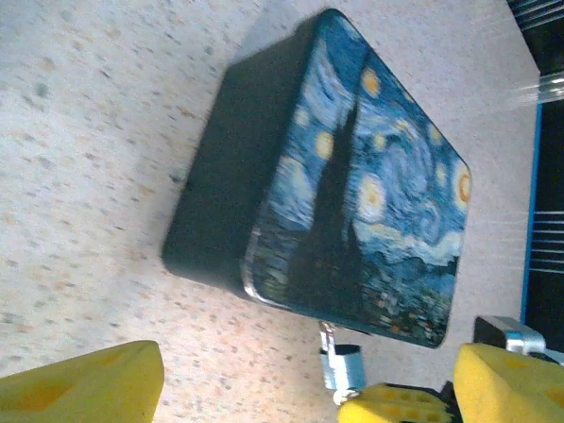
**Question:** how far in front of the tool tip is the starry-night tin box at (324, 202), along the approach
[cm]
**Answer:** 7.4 cm

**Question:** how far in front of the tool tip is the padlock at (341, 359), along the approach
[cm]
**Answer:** 8.9 cm

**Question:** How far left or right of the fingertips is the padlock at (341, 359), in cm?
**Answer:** 2.0 cm to the right

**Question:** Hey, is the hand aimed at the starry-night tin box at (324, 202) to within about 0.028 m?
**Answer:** Yes

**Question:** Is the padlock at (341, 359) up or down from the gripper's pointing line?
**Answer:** Down

